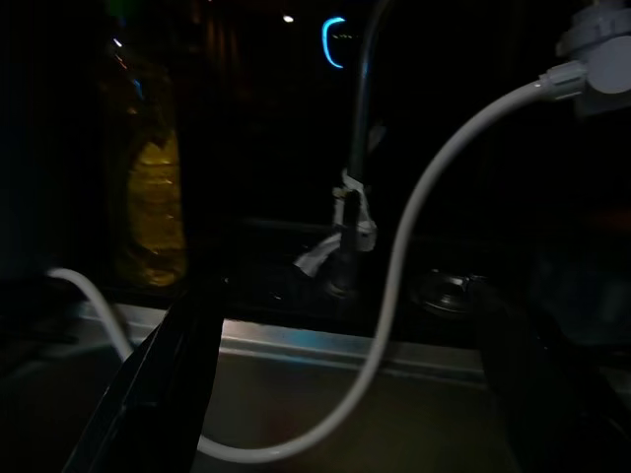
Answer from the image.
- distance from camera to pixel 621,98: 21.0 cm
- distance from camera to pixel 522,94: 22.3 cm
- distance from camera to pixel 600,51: 20.4 cm
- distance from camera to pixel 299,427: 34.6 cm
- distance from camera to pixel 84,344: 33.5 cm
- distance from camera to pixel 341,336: 35.0 cm
